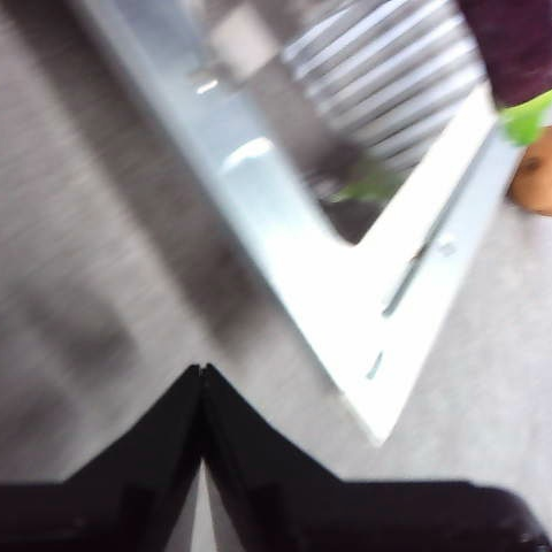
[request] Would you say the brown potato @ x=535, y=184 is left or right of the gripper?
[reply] The answer is right.
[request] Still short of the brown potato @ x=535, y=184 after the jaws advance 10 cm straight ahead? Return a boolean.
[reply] True
